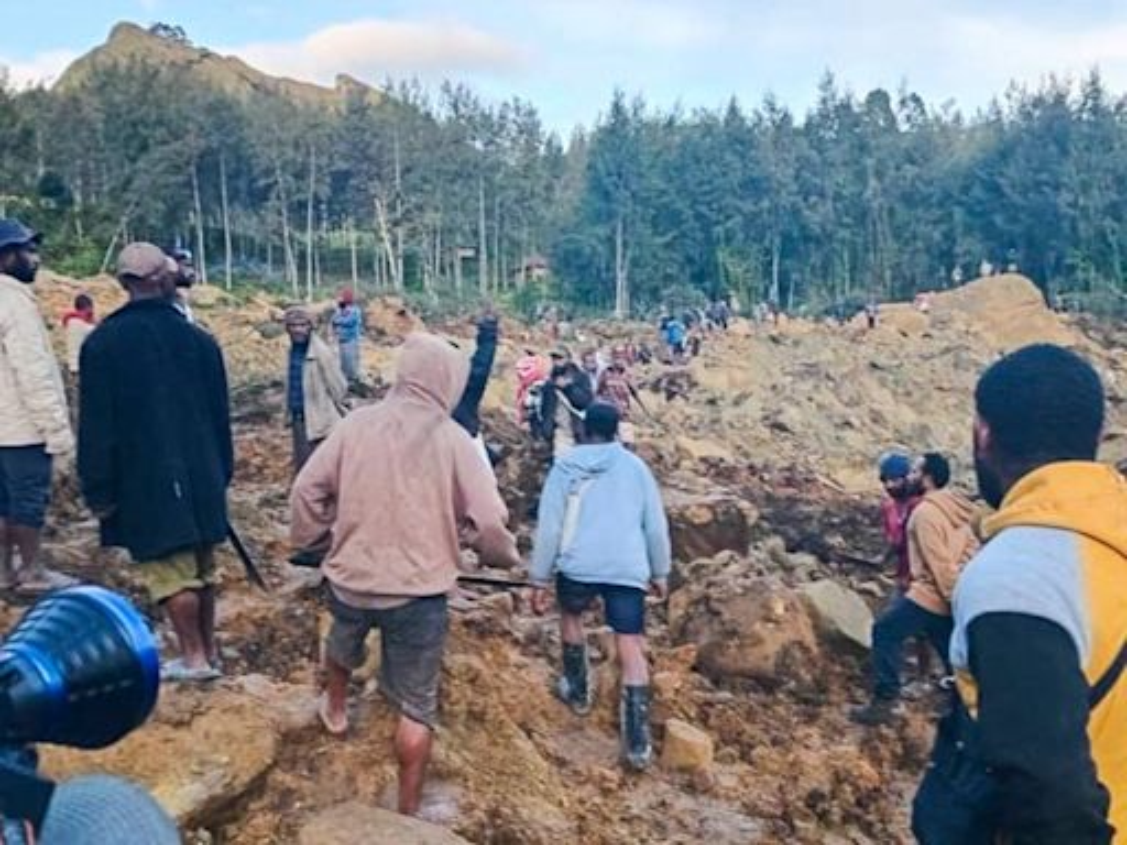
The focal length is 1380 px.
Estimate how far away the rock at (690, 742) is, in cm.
580.1
